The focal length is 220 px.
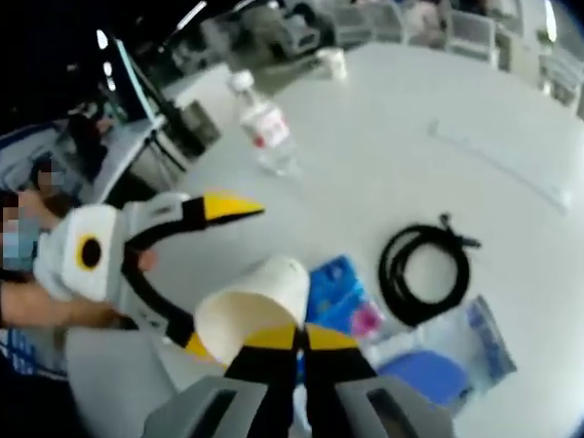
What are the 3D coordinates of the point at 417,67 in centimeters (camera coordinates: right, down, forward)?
(35.4, -44.3, 43.6)

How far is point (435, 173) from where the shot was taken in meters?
0.253

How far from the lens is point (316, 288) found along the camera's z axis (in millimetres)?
224

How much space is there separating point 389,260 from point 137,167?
1.678 metres

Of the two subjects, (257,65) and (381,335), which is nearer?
(381,335)

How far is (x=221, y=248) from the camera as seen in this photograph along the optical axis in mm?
314

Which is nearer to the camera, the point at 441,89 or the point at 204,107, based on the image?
the point at 441,89

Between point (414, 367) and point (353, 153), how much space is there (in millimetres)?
301

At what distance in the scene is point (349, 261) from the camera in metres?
0.221

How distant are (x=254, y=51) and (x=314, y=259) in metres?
4.923

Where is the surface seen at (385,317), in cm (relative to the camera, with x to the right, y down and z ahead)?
(9.3, 9.8, 18.8)

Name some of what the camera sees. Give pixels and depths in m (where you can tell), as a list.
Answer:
- blue snack bag (338, 292): 0.191 m
- coiled black cable (426, 276)
- clear packet (442, 362)
- white strip (498, 163)
- plastic bottle (266, 132): 0.278 m

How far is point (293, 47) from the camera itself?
2.237 meters

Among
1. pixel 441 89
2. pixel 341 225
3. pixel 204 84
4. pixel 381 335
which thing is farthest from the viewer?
pixel 204 84

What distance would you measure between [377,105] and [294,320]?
43.2 cm

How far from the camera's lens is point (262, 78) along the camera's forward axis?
2880mm

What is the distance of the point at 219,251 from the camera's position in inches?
12.31

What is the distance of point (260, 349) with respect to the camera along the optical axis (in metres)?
0.086
